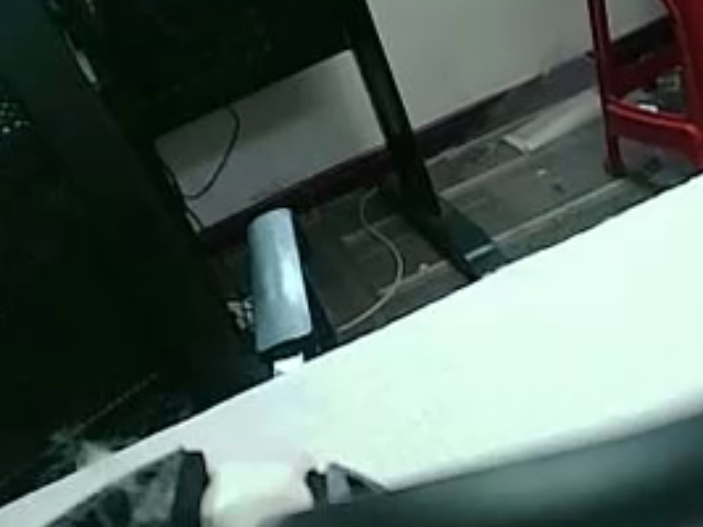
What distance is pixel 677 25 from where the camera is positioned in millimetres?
1626

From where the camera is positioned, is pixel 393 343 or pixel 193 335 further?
pixel 193 335

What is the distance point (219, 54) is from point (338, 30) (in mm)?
170

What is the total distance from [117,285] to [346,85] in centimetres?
146.3

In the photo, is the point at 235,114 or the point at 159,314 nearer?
the point at 159,314

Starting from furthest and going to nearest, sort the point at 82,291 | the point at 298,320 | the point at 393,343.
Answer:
the point at 298,320 > the point at 82,291 > the point at 393,343

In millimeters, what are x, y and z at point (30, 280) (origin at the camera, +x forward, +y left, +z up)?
(578, 158, -8)

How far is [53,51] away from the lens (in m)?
0.489

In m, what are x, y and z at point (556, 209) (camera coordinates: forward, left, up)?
(1.849, -0.317, 0.083)

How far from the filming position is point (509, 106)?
2134 millimetres

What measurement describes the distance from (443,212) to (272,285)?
1.093 m

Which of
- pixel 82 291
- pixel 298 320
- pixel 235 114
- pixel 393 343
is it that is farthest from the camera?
pixel 235 114

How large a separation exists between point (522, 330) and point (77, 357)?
0.866 ft

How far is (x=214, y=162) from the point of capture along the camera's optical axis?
2030 mm

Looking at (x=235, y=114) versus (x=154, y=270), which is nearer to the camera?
(x=154, y=270)

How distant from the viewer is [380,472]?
41.3 cm

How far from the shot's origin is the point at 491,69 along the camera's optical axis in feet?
6.900

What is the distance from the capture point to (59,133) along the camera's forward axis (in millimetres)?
521

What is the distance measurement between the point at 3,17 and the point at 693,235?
283 mm

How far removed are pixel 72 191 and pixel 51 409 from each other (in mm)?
140

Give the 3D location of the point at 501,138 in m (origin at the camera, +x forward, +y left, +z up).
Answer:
(2.129, -0.266, 0.222)

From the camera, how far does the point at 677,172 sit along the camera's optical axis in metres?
1.812

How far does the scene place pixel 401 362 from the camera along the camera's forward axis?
46.6cm
